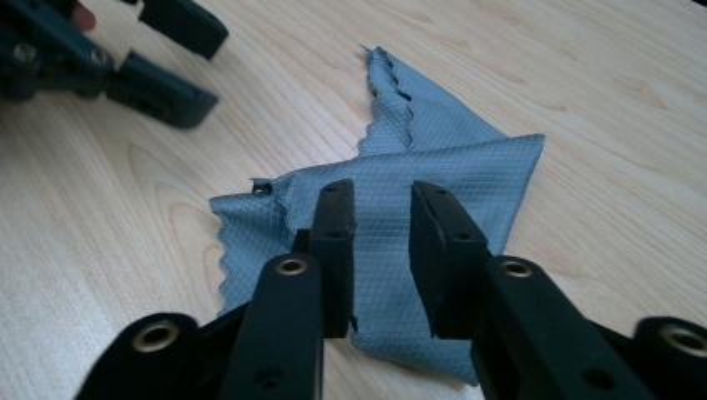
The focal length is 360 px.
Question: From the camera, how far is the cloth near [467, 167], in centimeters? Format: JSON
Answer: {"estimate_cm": 18.0}

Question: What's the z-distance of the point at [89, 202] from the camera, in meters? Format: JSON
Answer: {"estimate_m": 0.170}

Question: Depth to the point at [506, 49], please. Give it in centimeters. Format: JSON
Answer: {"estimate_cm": 26.6}

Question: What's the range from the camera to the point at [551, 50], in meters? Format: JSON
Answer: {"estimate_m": 0.271}

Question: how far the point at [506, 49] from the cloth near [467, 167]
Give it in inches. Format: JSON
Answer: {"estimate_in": 5.5}

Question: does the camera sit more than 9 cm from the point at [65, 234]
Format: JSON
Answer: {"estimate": true}

